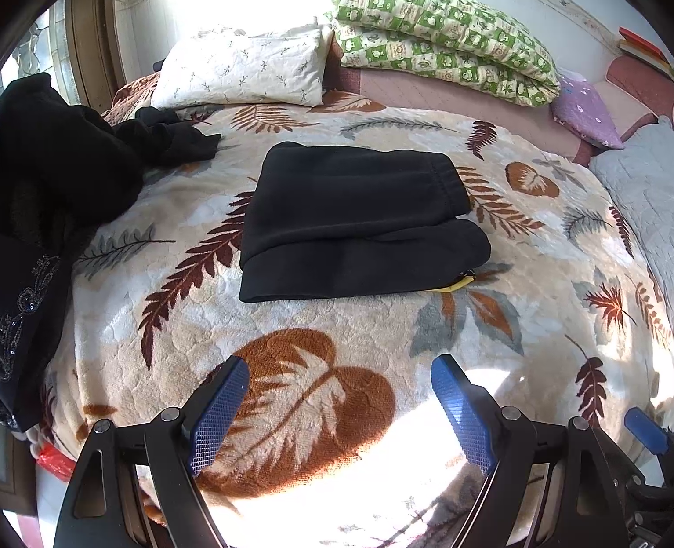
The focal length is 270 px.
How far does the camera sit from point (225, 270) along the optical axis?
0.24m

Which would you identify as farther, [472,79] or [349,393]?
[472,79]

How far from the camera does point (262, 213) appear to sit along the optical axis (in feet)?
0.79

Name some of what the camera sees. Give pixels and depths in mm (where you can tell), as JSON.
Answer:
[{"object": "white pillow", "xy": [244, 72], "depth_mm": 431}, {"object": "grey quilt", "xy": [648, 195]}, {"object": "leaf-patterned blanket", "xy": [292, 327], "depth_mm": 207}, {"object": "green checked quilt", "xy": [446, 42]}, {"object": "purple pillow", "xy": [582, 107]}]

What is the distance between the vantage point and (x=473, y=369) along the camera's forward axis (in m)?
0.19

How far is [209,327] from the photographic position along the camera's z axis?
0.659ft

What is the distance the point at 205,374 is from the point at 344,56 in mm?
632

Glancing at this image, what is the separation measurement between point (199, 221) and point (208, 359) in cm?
16.3

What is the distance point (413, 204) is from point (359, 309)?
0.12 meters

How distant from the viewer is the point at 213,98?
0.43 m

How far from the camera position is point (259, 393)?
17.3 cm

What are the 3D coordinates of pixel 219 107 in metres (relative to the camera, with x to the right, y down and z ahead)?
(-0.253, -0.361, 0.463)

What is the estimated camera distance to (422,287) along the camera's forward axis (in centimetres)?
22.3

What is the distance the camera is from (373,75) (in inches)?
19.69

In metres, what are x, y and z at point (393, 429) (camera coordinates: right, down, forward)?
(0.039, 0.108, 0.163)

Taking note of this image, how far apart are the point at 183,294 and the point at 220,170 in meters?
0.19

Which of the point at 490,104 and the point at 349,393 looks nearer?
the point at 349,393

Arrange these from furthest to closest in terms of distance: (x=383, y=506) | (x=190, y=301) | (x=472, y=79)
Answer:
(x=472, y=79), (x=190, y=301), (x=383, y=506)
